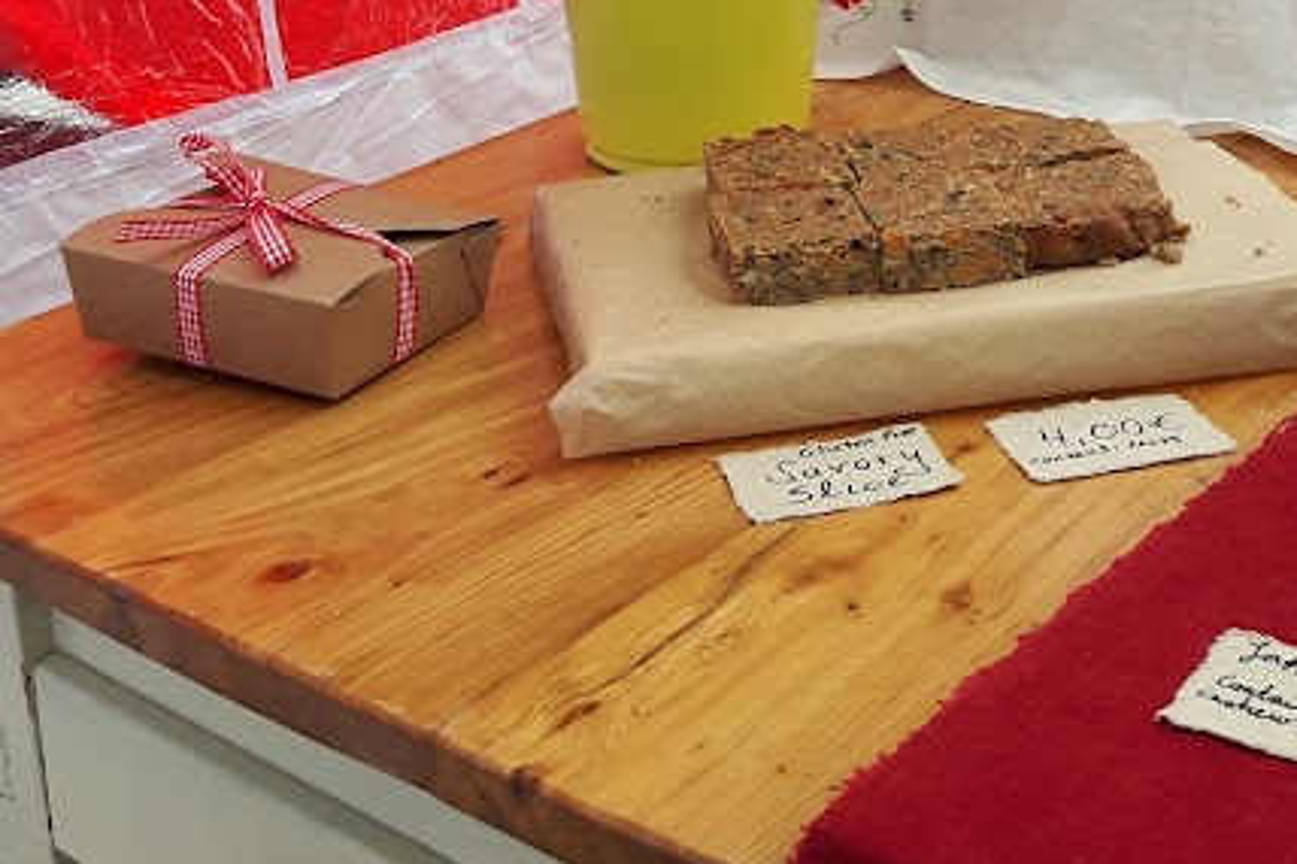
Input: So how long's the cardboard box lid @ (316, 244)? I need it in m. Answer in JSON.
Output: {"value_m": 0.19}
Input: How long is it, the kraft box with red bow @ (280, 274)? I need it in m. Answer in JSON.
Output: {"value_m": 0.19}
Input: I'm wondering how far the lime green plant pot @ (689, 22) is from the red gingham ribbon @ (259, 234). I need it in m. Answer in JSON.
Output: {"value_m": 0.29}
Input: How much distance separates the camera from the kraft box with red bow @ (280, 274)? I need it in m. Answer in JSON.
Output: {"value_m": 1.50}
